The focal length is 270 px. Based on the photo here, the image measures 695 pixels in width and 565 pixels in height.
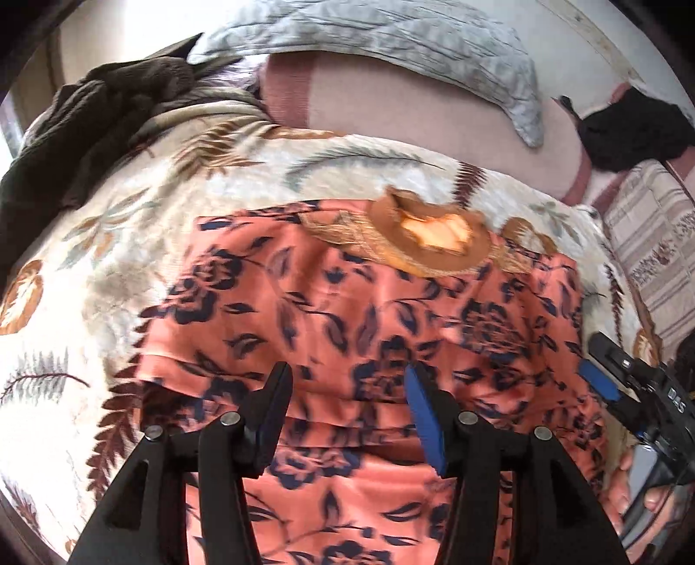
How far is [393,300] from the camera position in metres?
0.219

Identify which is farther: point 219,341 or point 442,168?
point 442,168

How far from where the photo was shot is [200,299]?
175 millimetres

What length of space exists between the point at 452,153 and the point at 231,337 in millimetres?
552

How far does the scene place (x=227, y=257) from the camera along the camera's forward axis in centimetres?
19.8

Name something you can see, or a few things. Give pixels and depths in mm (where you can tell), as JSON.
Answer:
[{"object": "cream leaf-print blanket", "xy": [108, 260]}, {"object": "pink sheet", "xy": [391, 108], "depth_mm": 413}, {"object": "grey quilted pillow", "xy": [391, 39]}, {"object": "striped cloth", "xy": [652, 243]}]

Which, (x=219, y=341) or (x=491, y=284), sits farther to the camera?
(x=491, y=284)

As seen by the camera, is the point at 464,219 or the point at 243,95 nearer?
the point at 464,219

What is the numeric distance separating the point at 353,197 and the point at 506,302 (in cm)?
21.0

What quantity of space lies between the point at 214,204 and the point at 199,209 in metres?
0.019

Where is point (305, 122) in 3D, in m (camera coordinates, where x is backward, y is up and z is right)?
(-0.434, 0.344, -0.080)

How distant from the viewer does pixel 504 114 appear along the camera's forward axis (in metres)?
0.382

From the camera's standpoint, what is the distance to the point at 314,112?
42.1 cm

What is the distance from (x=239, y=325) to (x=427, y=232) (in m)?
0.211

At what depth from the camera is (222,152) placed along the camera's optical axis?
0.311m

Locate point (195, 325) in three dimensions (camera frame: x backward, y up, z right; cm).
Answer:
(-16.4, -1.9, -10.5)

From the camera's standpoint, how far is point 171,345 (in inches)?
5.87

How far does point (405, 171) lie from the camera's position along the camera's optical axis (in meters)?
0.350
